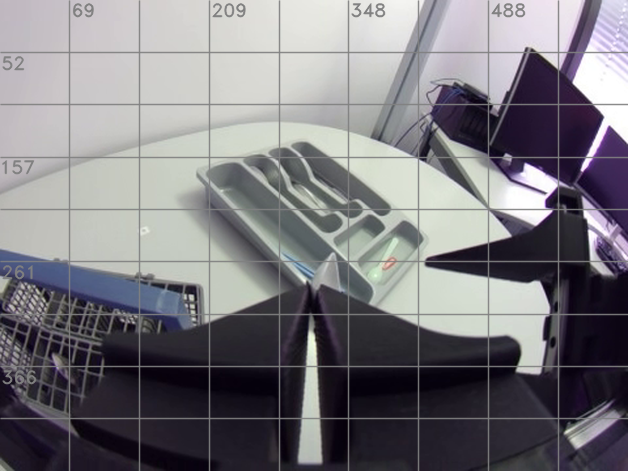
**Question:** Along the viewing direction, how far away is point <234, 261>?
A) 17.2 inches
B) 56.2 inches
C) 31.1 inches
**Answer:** A

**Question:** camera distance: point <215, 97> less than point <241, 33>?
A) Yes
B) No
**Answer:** B

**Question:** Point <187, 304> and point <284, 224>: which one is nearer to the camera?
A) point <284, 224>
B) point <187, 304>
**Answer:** B

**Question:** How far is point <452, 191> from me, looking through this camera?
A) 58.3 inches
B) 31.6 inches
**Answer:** B

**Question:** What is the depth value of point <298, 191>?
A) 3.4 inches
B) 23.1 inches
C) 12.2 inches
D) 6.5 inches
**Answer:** B

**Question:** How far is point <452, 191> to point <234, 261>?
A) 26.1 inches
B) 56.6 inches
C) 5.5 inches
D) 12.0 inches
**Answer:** A

